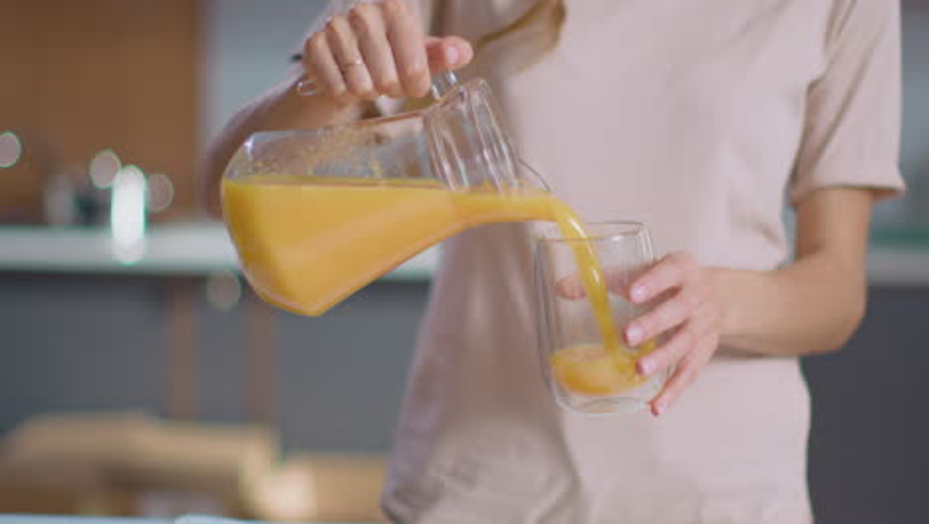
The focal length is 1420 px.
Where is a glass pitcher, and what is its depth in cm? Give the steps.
Location: (370, 193)
Opposite edges: (235, 241), (513, 149)
Size in the image = √((513 − 235)² + (241 − 149)²) = 293 px
Physical size ≈ 19.9 cm
Distance from the camera = focal length × physical size / size in the image = 1420 × 19.9 / 293 = 96.4 cm
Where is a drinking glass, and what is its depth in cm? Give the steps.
Location: (580, 326)
Opposite edges: (588, 225), (598, 413)
Size in the image = √((598 − 588)² + (413 − 225)²) = 188 px
Physical size ≈ 12.6 cm
Distance from the camera = focal length × physical size / size in the image = 1420 × 12.6 / 188 = 95.2 cm
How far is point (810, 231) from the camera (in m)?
1.22
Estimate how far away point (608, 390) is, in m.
0.95
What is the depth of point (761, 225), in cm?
118.9
